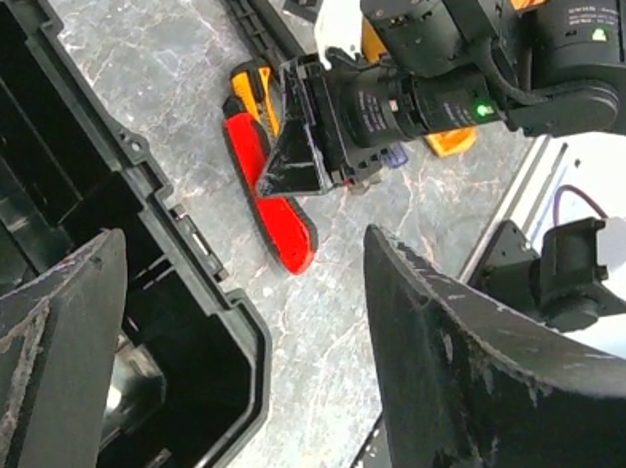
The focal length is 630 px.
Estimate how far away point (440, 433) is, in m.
0.089
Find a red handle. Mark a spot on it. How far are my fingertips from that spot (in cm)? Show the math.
Where the fingertips would meet: at (243, 242), depth ≈ 14.9 cm
Red handle: at (290, 233), depth ≈ 51.6 cm
Forward = object depth − fingertip depth = 51.6 − 14.9 = 36.7 cm
Right of the fingertips ≈ 3.4 cm
Down from the fingertips ≈ 4.1 cm
Distance = √(forward² + right² + down²) = √(36.7² + 3.4² + 4.1²) = 37.1 cm
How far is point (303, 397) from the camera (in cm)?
50.3
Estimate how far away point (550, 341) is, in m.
0.082
